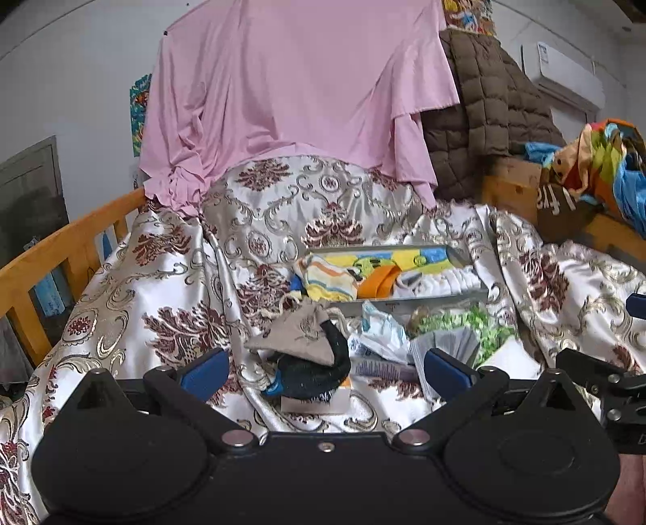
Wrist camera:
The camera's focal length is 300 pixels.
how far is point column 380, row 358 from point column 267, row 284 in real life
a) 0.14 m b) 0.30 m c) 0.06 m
b
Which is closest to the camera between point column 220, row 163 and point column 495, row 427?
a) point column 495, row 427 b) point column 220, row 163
a
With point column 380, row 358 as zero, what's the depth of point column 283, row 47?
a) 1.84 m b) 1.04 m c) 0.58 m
c
